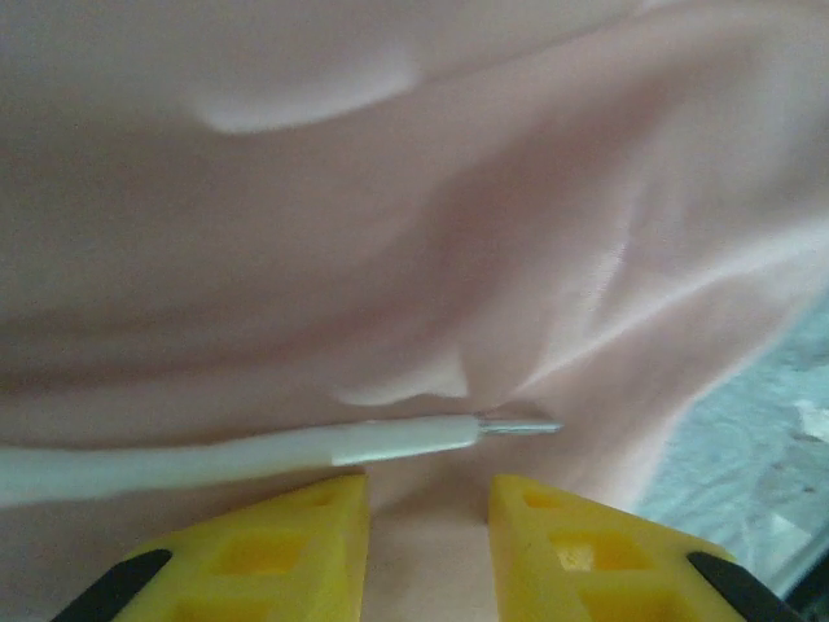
The approach-axis offset between the TCP and the salmon-pink cloth garment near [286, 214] is 28 millimetres.
Viewed through the wrist-mounted camera, the salmon-pink cloth garment is displaced vertically from the gripper's boresight by 46 millimetres up.
Laterally, the salmon-pink cloth garment lies away from the gripper tips by 28 millimetres to the left.
